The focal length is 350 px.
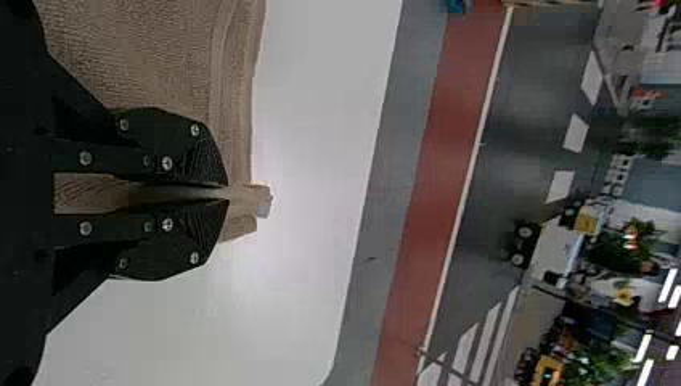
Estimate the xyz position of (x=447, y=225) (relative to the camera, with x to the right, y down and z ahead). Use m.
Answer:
(0.793, 0.268, 2.725)

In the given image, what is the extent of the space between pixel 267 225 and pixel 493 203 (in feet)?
11.791

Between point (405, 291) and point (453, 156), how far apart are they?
40.12 inches

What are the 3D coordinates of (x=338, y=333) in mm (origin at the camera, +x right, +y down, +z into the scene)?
(-9, 175, 428)

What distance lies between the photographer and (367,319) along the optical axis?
7.044 feet

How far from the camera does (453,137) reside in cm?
240.5

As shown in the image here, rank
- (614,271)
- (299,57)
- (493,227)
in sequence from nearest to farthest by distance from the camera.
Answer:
1. (299,57)
2. (493,227)
3. (614,271)

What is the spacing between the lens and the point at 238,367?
319mm

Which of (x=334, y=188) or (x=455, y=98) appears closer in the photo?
(x=334, y=188)

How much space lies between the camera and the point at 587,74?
18.310 ft

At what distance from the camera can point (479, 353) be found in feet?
15.816

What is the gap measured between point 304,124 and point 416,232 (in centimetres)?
213.1

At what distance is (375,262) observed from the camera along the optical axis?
2.029 meters

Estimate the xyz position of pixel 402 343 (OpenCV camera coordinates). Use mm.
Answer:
(435, 1166, 2671)

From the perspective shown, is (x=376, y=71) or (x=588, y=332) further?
(x=588, y=332)

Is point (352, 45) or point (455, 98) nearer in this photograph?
point (352, 45)

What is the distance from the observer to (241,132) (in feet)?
0.848

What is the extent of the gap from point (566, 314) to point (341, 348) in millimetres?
12518

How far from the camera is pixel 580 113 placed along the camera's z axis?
6.042 metres

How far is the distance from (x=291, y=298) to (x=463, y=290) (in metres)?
3.540

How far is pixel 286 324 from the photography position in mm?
355

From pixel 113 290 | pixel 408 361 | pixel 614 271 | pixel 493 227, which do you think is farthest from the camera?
pixel 614 271

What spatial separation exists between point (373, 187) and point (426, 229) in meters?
0.829
